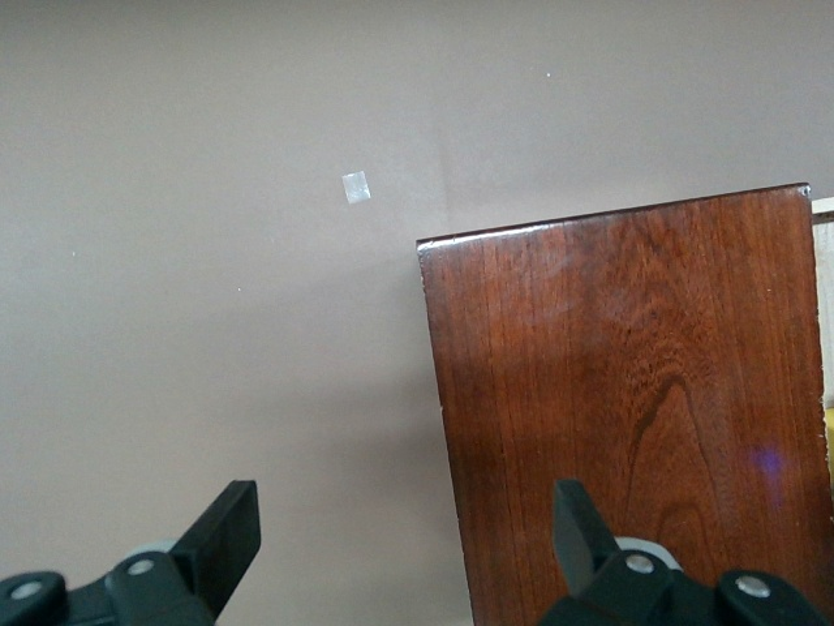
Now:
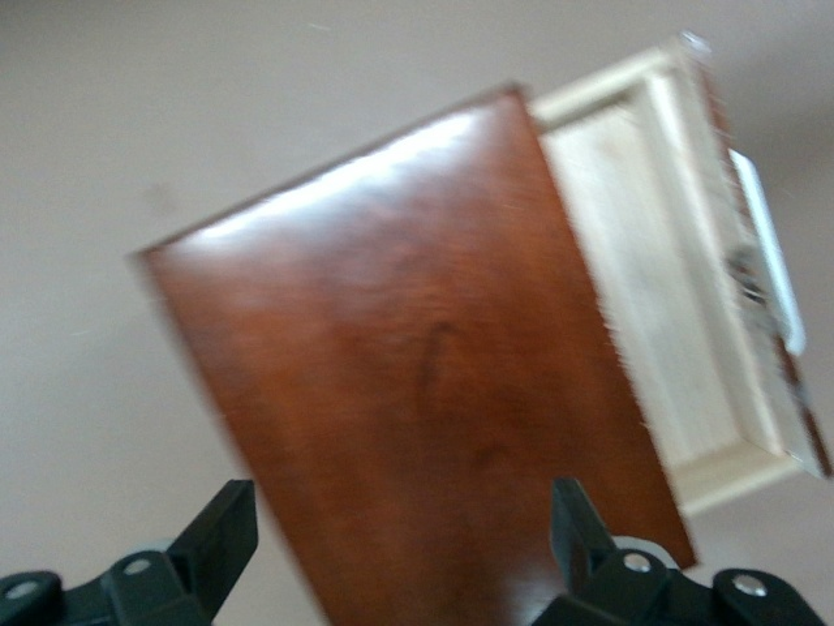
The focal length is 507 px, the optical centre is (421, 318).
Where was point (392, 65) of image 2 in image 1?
[603, 125]
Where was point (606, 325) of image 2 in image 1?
[824, 418]
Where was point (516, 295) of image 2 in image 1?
[749, 367]
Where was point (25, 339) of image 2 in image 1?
[185, 282]
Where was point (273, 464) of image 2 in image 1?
[477, 466]
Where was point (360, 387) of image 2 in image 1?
[582, 415]
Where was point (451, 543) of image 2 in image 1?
hidden
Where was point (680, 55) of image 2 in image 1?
out of view
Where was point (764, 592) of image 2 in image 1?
on the gripper
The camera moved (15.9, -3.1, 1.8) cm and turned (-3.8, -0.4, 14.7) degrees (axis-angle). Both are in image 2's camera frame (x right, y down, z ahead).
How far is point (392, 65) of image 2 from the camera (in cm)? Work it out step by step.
Match in image 1: (603, 125)
Lens distortion: small
With the camera's turn undone = (603, 125) rotated by (3.8, 0.4, -14.7) degrees = (551, 43)
Shift in x = 551 − 392 = 159 px
Pixels from centre = 551 − 421 = 130 px
Depth = (focal length × move right − pixels from centre × move ahead) ÷ shift = (507 × 15.9 − 130 × 1.8) ÷ 159 = (8061.3 − 234) ÷ 159 = 7827.3 ÷ 159 = 49.2 cm
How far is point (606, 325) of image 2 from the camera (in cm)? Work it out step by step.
Match in image 1: (824, 418)
Lens distortion: small
With the camera's turn undone = (824, 418) rotated by (3.8, 0.4, -14.7) degrees = (836, 279)
Shift in x = 836 − 606 = 230 px
Pixels from centre = 836 − 421 = 415 px
Depth = (focal length × move right − pixels from centre × move ahead) ÷ shift = (507 × 15.9 − 415 × 1.8) ÷ 230 = (8061.3 − 747) ÷ 230 = 7314.3 ÷ 230 = 31.8 cm
